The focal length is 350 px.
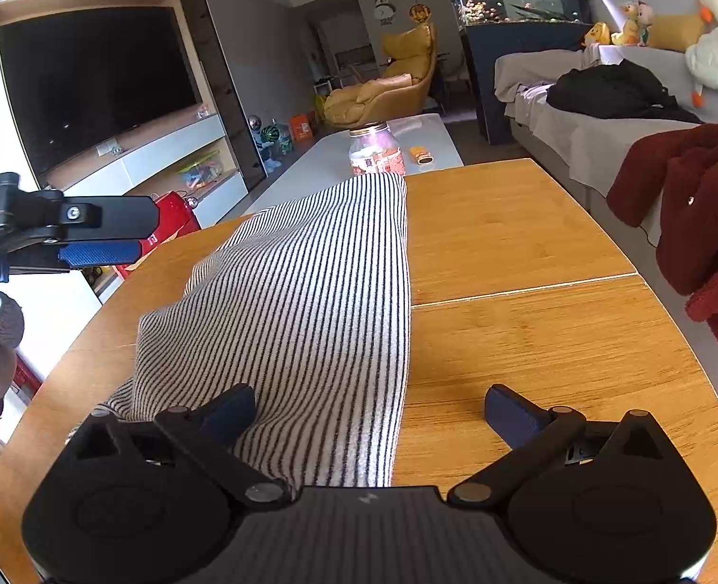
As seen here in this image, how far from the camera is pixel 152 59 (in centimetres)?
175.8

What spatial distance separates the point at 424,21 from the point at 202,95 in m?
4.256

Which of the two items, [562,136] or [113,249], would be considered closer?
[113,249]

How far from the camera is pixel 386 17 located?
455.4 cm

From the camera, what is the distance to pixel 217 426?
95 millimetres

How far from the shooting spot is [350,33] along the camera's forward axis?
492.4 cm

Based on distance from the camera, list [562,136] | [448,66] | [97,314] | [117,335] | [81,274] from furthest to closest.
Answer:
[448,66] > [81,274] > [562,136] > [97,314] > [117,335]

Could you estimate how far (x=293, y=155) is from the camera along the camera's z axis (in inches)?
141.95

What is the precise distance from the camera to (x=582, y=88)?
3.130 ft

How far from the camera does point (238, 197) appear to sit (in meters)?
2.664

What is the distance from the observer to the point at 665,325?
0.146 m

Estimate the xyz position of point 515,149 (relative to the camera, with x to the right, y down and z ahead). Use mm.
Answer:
(997, -927, 1999)

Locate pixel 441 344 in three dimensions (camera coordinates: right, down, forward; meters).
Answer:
(0.046, 0.029, 0.192)

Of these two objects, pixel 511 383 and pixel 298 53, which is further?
pixel 298 53

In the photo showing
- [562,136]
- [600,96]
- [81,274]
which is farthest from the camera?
[81,274]

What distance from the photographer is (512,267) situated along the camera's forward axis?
0.754 feet

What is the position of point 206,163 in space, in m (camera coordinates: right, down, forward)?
(-1.212, -1.027, 2.496)

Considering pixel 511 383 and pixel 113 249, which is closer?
pixel 511 383

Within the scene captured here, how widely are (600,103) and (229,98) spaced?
280.0 cm

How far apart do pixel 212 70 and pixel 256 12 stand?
1.900 m

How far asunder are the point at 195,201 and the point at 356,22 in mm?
4847

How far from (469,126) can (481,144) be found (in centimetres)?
70.8

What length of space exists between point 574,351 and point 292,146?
4.336 metres
